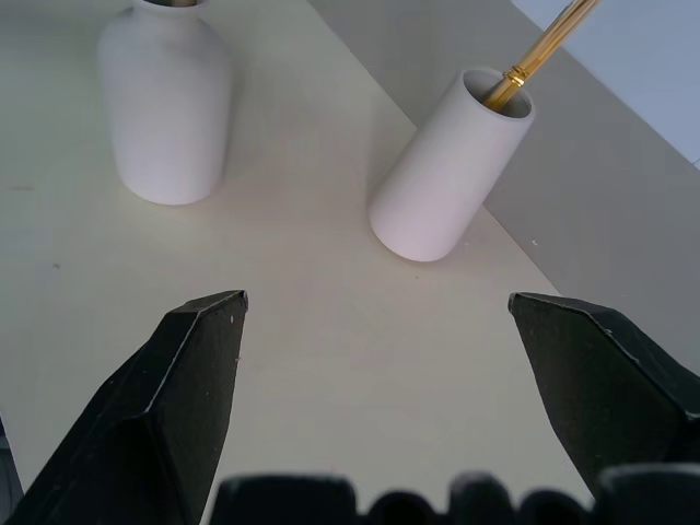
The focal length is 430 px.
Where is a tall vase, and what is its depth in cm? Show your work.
Location: (166, 66)
Opposite edges: (105, 102), (230, 102)
Apparent size = 230 - 105 = 125 px
Real size: about 7.3 cm
Depth = focal length * real size / apparent size = 430 * 7.3 / 125 = 25.1 cm
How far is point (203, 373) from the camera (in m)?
0.08
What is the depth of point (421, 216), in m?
0.31
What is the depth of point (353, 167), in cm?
39.7
